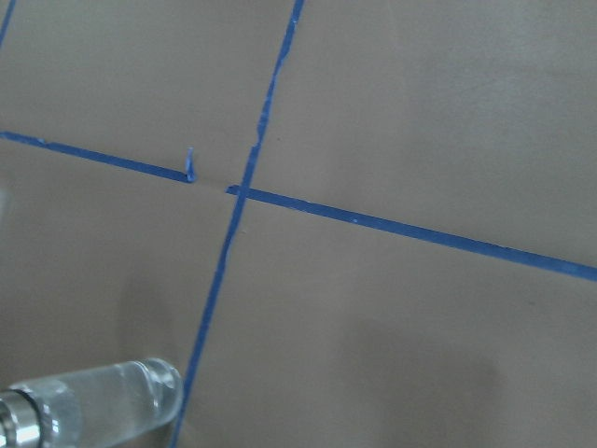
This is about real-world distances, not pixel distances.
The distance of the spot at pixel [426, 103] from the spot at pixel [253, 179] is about 0.173 m.
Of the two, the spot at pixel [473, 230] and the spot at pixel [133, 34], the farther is the spot at pixel [133, 34].
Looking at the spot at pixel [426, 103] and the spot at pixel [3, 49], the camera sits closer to the spot at pixel [426, 103].
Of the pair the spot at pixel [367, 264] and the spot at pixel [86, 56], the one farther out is the spot at pixel [86, 56].
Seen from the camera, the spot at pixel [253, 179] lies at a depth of 0.417 m.
